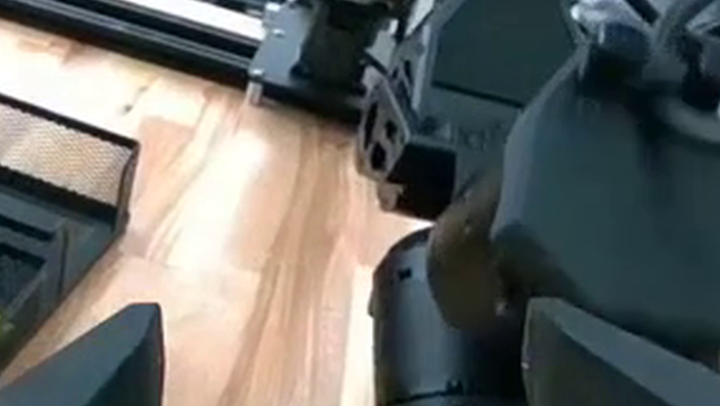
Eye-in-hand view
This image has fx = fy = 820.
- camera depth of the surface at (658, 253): 18 cm
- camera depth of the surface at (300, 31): 73 cm
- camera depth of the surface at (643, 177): 19 cm
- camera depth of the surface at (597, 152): 19 cm
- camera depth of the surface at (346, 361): 42 cm
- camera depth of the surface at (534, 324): 11 cm
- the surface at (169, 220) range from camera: 48 cm
